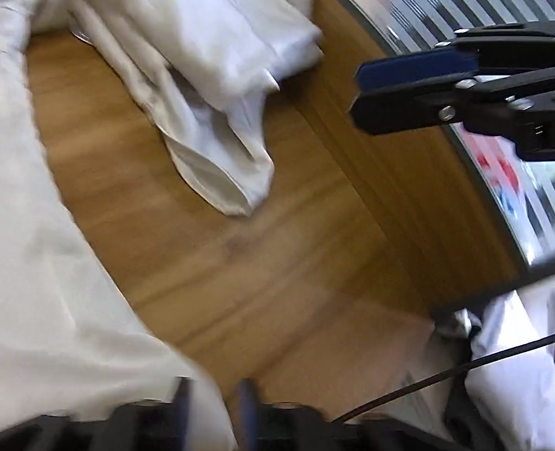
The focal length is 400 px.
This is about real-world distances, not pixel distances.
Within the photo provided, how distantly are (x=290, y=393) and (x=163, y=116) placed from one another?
243 millimetres

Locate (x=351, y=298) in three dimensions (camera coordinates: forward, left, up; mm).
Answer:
(393, -74, -71)

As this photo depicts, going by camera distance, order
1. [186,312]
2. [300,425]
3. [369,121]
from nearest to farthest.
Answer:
[300,425] < [369,121] < [186,312]

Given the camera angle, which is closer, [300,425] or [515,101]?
[300,425]

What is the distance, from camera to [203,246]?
0.312 m

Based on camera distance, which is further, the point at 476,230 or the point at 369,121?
the point at 476,230

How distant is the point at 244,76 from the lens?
334 mm

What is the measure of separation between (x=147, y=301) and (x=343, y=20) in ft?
1.258

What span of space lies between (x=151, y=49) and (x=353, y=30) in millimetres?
246

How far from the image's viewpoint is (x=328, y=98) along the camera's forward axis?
473 millimetres

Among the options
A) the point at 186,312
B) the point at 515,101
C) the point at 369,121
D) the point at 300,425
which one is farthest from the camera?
the point at 186,312

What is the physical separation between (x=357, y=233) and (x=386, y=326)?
10.5 centimetres

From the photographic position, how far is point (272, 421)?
0.093 metres

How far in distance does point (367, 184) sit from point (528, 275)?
21.8 cm

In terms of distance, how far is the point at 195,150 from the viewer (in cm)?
31.0

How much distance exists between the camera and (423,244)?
0.453 m

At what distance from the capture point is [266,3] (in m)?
0.385

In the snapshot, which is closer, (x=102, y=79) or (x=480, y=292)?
(x=102, y=79)

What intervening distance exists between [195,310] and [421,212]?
0.941 ft

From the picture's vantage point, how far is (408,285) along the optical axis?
18.37 inches

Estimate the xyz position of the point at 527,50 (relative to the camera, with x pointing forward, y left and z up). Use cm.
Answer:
(18.1, -14.3, 10.2)

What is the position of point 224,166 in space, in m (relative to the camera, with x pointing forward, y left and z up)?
(0.329, 0.043, 0.049)

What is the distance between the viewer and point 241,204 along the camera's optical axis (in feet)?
1.116
